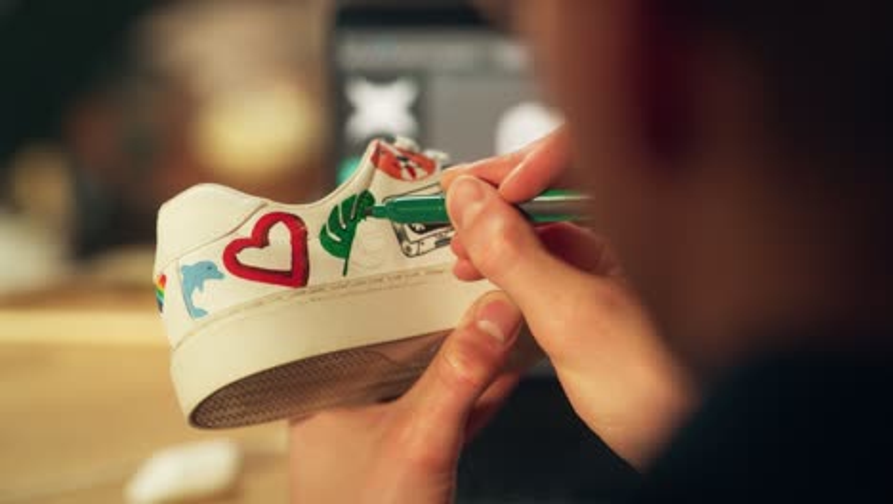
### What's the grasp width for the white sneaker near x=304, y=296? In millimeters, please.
91 mm

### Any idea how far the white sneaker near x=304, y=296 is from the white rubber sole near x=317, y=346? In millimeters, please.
22 mm

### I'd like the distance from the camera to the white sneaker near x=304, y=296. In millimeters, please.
897 mm

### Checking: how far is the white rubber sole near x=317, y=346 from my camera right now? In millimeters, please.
893 mm

